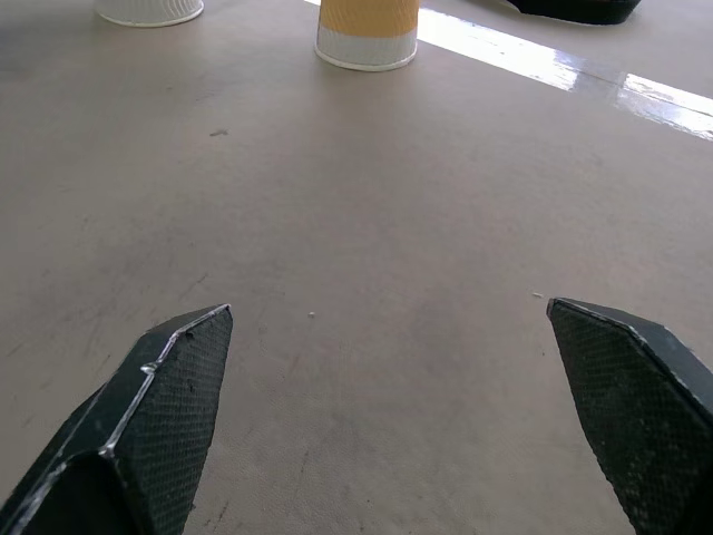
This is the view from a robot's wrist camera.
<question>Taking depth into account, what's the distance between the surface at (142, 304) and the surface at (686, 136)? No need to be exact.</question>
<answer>About 27 cm, straight-line.</answer>
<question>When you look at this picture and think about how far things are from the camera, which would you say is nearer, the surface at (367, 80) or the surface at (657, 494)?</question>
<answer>The surface at (657, 494) is in front.</answer>
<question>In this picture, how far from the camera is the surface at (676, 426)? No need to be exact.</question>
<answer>Maybe 6 cm.</answer>
